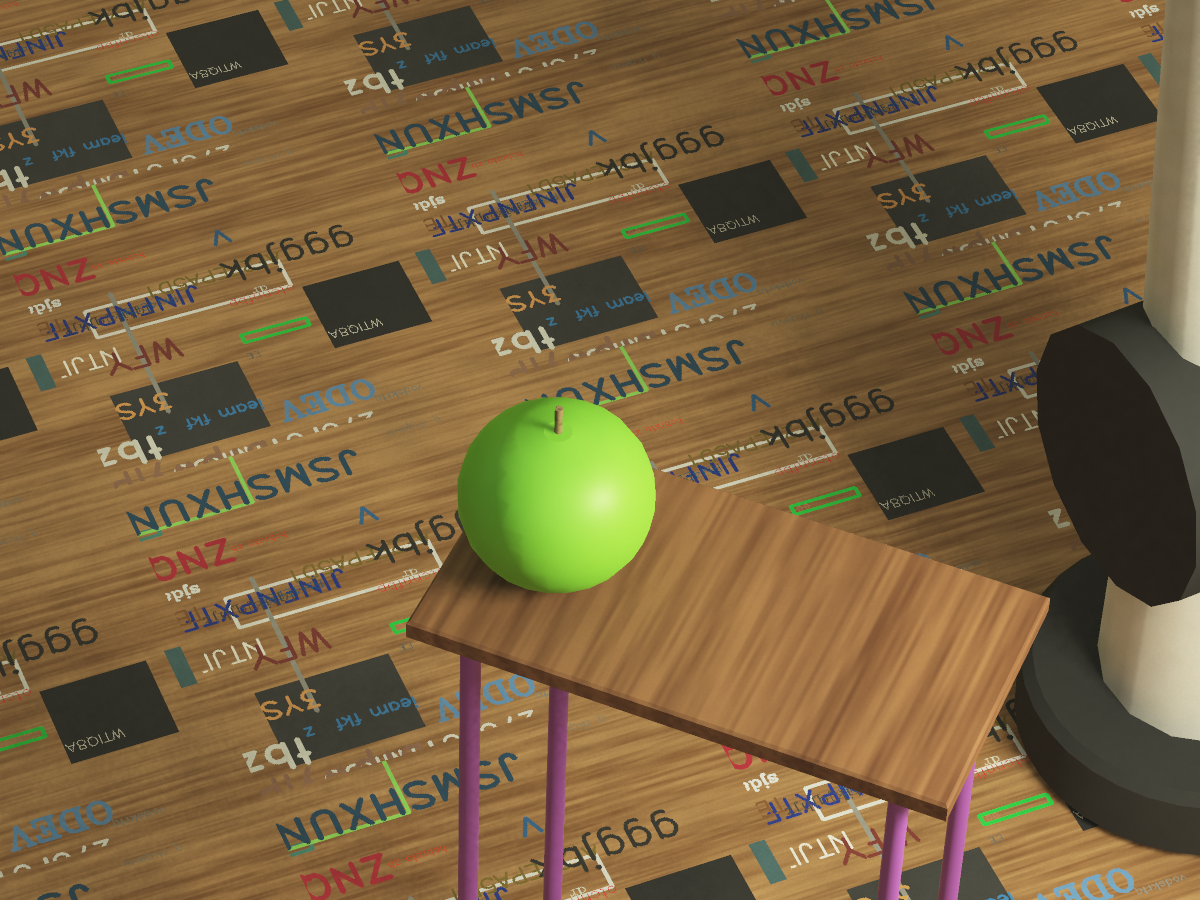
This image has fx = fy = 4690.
Which object, pixel 1095,617 or pixel 861,675, has more distance to the camera? -> Pixel 1095,617.
Which is further into the scene, pixel 997,626 or pixel 1124,69? -> Pixel 1124,69.
Work out how far pixel 997,626 is from pixel 264,489. -> 0.47 m.
Tell me the distance from the viewpoint to pixel 1167,618. -> 1.70 m.
Let me know the depth of pixel 264,489. -> 1.86 m.
